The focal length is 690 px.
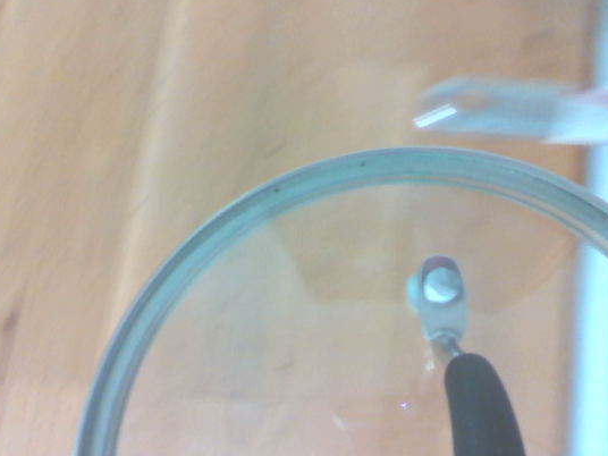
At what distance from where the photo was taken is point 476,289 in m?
0.391

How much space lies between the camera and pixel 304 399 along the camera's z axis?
0.381 meters

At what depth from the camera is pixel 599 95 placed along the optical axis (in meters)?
0.411

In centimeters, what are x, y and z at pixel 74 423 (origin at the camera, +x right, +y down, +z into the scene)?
(-12.7, 10.8, 38.1)

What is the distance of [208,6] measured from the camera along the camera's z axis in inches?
16.81

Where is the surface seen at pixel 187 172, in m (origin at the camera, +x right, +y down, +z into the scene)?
(-0.069, -0.033, 0.406)

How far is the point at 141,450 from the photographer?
37.6 cm

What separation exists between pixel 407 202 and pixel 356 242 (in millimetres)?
38

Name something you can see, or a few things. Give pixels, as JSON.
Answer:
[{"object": "glass", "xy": [305, 387]}]

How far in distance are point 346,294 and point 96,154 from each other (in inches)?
6.67

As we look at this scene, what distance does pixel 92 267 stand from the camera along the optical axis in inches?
15.63

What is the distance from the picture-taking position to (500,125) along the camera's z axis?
0.406m

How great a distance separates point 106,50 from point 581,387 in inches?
13.38

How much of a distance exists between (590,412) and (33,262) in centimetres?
32.3

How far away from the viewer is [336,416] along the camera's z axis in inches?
14.90
